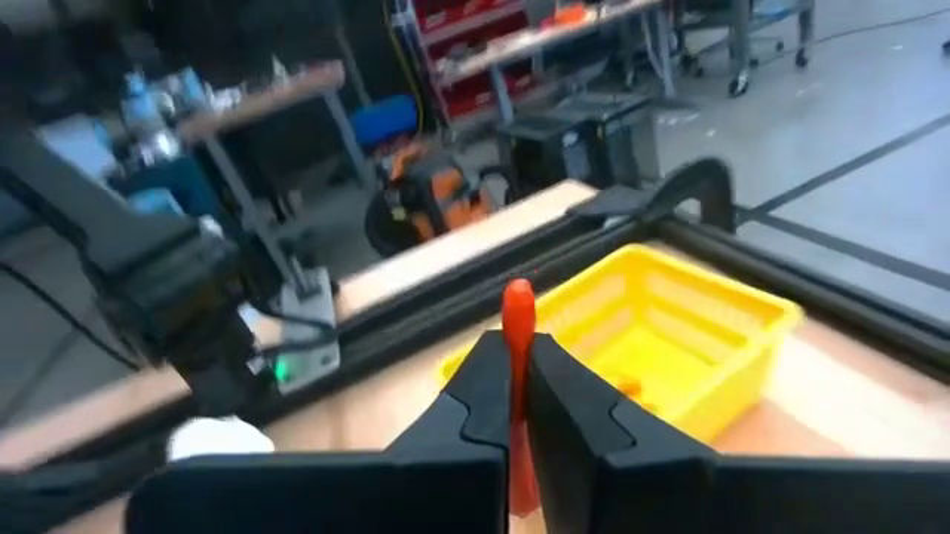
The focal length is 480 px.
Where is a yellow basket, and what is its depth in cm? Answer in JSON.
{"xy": [676, 330], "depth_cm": 29.6}
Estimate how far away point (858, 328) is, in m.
0.27
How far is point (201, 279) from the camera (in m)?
0.30
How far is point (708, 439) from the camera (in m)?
0.24
